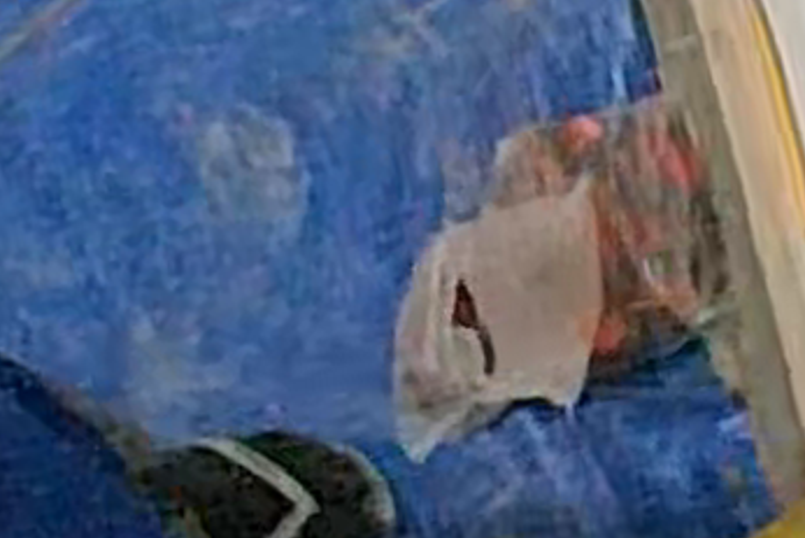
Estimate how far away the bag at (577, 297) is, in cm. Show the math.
Opposite edges: (394, 324), (716, 218)
Real size ≈ 27.9 cm
Size in the image = √((716 − 394)² + (324 − 218)²) = 339 px
Focal length ≈ 1790 px
Distance from the camera = focal length × real size / size in the image = 1790 × 27.9 / 339 = 147.3 cm
